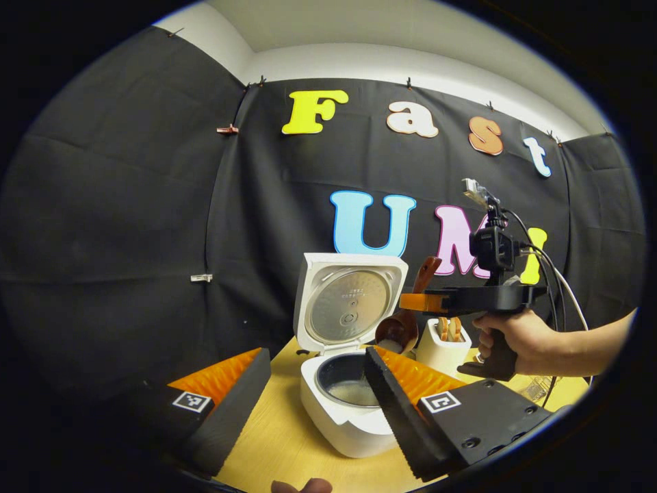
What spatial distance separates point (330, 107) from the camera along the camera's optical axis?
31.47 inches

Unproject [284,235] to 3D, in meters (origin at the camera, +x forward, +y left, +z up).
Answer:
(0.833, 0.171, 0.047)

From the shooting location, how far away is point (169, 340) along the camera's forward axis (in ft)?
1.941

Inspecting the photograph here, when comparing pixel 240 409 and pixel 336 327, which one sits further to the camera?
pixel 336 327

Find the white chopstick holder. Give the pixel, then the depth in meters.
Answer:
[442, 348], 0.473 meters

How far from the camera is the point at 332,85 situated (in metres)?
0.791

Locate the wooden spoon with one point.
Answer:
(399, 329)

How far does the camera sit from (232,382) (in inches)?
3.42

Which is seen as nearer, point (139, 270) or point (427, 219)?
point (139, 270)

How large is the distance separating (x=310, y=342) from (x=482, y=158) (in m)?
1.065

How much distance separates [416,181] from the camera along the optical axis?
0.789 m

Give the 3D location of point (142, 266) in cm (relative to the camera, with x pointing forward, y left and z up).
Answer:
(50.7, 59.0, -7.0)

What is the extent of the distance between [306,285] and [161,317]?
0.624m

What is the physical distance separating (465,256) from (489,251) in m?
0.592

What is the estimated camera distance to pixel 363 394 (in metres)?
0.389

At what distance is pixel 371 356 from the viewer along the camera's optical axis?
0.130 meters

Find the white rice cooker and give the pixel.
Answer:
(348, 421)

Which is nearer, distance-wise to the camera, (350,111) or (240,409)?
(240,409)

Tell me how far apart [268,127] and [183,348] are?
1.149 meters

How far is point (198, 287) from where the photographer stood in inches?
30.39
